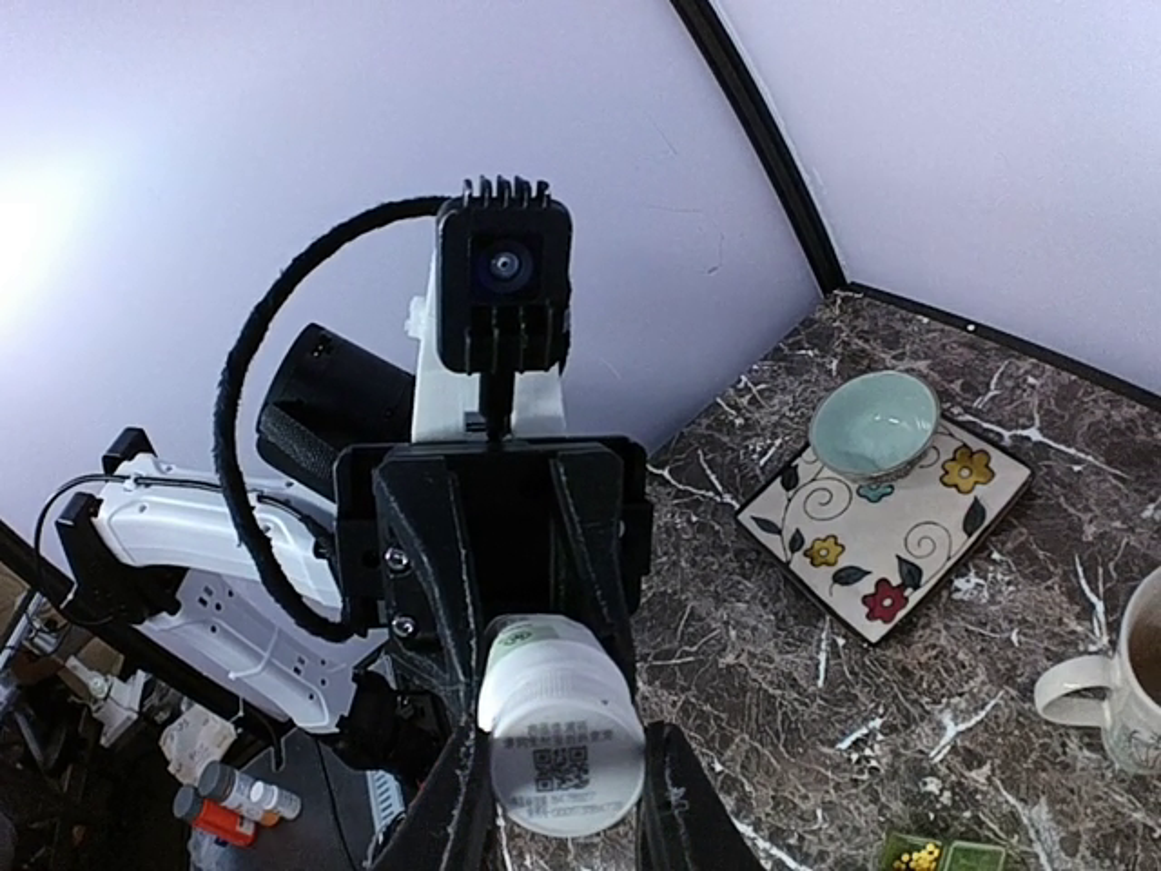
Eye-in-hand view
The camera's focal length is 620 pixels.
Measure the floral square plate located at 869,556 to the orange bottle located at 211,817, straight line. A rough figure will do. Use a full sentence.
The direct distance between the floral square plate located at 869,556 and the orange bottle located at 211,817 works out to 32 in.
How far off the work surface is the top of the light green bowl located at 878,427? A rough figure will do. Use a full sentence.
Measured up from the work surface, the highest point of the light green bowl located at 878,427 is at 3 in.
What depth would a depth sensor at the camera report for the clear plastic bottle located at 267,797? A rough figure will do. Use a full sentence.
The image puts the clear plastic bottle located at 267,797 at a depth of 24 in.
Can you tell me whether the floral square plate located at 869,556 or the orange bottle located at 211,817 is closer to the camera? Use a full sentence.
For the floral square plate located at 869,556 versus the orange bottle located at 211,817, closer to the camera is the floral square plate.
